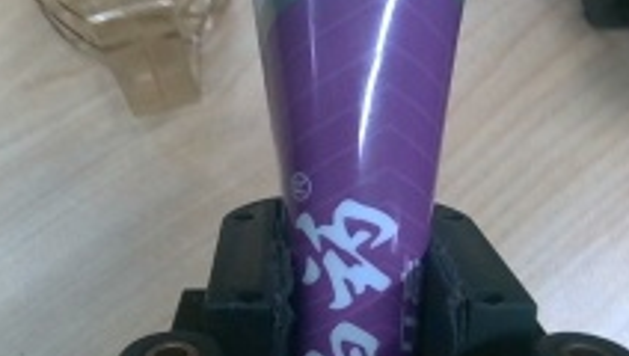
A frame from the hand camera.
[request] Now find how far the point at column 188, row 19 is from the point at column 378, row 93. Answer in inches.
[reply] Around 3.7 in, point to point.
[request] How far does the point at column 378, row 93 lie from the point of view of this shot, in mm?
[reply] 84 mm.
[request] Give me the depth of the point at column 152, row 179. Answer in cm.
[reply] Maybe 22.3 cm.
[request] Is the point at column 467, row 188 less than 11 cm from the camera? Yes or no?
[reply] No
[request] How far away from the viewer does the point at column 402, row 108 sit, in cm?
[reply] It's roughly 8.5 cm from the lens.
